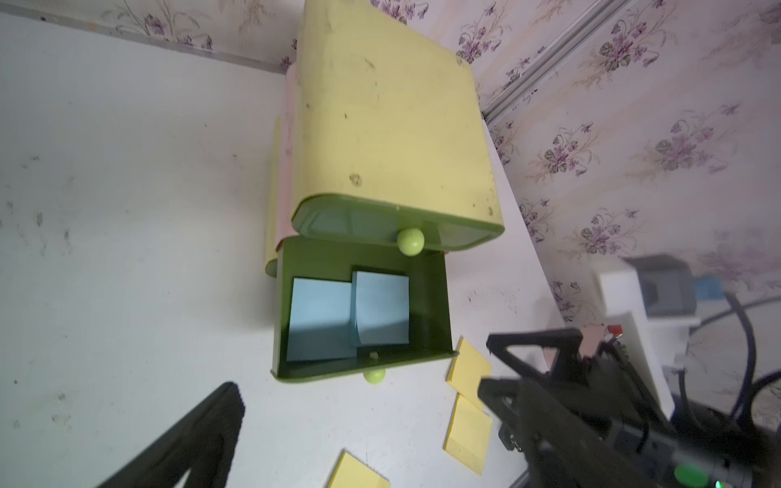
**What forward advance puts the fingertips level with the yellow sticky note @ <470, 424>?**
Close to 201 millimeters.

**What's the distance between the gripper's fingertips and the round light-green knob @ <410, 239>?**
Close to 151 millimeters.

**gripper to the yellow sticky note @ <470, 424>: go left or go right?**
For the yellow sticky note @ <470, 424>, it's right.

**How far apart sideways are the gripper tips and the light blue sticky note @ <318, 338>, and in what direction?**
It comes to 71 millimeters left.

